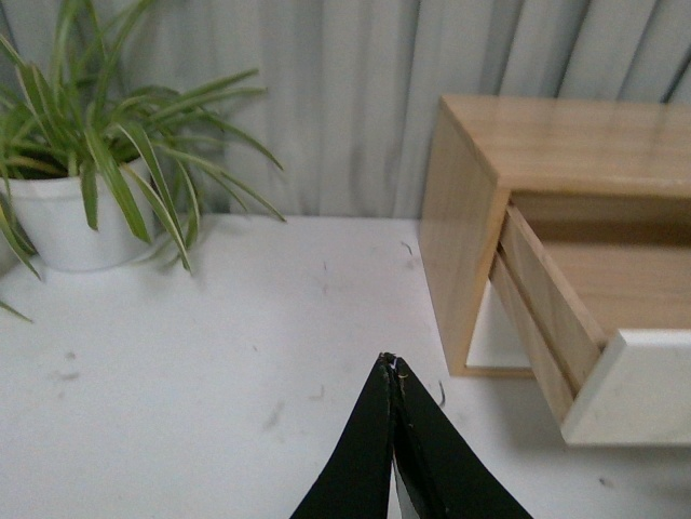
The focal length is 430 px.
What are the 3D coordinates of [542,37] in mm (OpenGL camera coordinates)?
(231, 267, -499)

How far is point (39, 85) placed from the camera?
1.373 feet

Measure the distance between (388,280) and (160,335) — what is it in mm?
272

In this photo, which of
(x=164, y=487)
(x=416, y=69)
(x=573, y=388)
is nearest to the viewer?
(x=573, y=388)

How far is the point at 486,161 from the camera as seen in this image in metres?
0.332

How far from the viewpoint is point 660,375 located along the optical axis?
191 mm

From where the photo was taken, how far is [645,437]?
0.219 m

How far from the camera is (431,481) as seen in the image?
6.4 centimetres

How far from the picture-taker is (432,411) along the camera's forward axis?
0.259ft

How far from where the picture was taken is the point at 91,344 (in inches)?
16.97

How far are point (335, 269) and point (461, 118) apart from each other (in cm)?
24.2

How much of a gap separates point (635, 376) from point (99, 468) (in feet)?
1.169

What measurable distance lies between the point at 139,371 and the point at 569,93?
0.583 metres

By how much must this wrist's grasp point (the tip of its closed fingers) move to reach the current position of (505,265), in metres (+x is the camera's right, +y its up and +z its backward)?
(0.112, 0.022, -0.222)

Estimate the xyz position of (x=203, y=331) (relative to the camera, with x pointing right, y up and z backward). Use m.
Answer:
(-0.150, -0.069, -0.455)

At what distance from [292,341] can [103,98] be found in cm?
37.3

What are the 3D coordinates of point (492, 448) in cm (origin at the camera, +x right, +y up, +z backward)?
(12.1, -14.9, -35.1)

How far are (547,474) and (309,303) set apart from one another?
28.9 cm

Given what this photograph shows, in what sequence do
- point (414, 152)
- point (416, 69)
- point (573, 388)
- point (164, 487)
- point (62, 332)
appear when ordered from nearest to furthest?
point (573, 388), point (164, 487), point (62, 332), point (416, 69), point (414, 152)

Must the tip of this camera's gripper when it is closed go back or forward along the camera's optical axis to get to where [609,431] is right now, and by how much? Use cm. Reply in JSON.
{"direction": "forward", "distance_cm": 11.6}

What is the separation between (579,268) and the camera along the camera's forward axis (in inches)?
14.77

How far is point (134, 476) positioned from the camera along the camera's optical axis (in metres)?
0.318

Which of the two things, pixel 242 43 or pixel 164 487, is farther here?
pixel 242 43

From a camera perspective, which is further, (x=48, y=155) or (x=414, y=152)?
(x=414, y=152)

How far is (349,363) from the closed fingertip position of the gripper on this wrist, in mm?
331

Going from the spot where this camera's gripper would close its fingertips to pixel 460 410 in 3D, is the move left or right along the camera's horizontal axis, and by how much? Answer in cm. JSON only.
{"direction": "right", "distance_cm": 9.3}
